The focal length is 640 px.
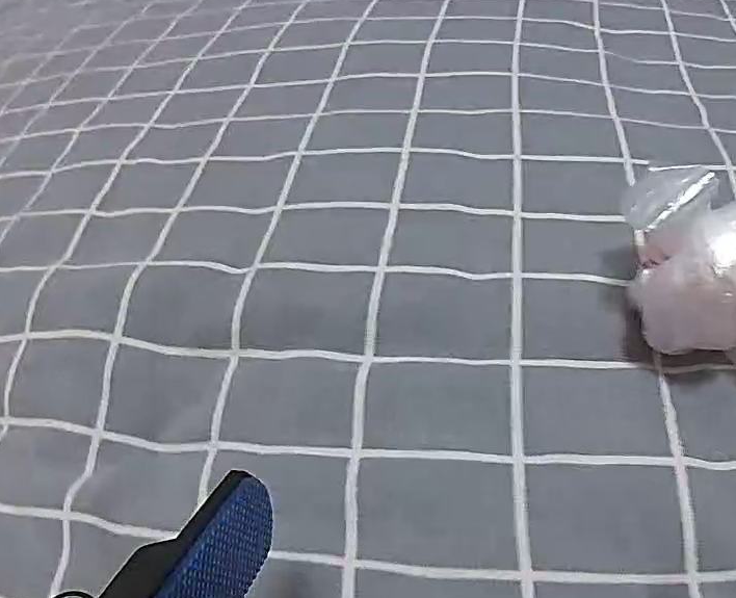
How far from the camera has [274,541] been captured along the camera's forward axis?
17.5 centimetres

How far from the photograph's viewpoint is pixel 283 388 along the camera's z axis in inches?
8.25

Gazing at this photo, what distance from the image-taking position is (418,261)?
0.775 ft

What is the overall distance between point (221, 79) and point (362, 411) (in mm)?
240

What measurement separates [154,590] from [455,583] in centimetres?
10.2

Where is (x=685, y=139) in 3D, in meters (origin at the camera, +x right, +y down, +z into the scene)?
(0.148, -0.078, 0.271)

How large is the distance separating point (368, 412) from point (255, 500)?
86 mm

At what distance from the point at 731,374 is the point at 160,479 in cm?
19.2

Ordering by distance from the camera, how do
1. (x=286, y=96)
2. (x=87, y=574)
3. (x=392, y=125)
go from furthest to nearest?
(x=286, y=96)
(x=392, y=125)
(x=87, y=574)

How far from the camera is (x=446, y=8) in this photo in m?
0.386

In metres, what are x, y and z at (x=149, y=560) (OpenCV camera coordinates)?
(-0.035, 0.039, 0.088)

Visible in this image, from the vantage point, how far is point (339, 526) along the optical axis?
0.176 m

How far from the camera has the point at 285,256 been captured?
9.65 inches

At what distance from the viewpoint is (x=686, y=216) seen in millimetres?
168

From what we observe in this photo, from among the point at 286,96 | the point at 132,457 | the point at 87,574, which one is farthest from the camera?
the point at 286,96

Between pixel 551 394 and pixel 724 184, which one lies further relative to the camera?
pixel 724 184

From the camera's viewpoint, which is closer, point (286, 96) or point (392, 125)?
point (392, 125)

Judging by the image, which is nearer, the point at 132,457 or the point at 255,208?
the point at 132,457

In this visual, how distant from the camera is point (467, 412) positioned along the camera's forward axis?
19.4cm

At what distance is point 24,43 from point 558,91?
441 millimetres

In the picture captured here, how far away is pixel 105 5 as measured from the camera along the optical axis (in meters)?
0.480

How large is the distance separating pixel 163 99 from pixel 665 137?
276mm

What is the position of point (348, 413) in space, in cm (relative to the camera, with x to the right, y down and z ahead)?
(-0.7, 3.6, 19.9)
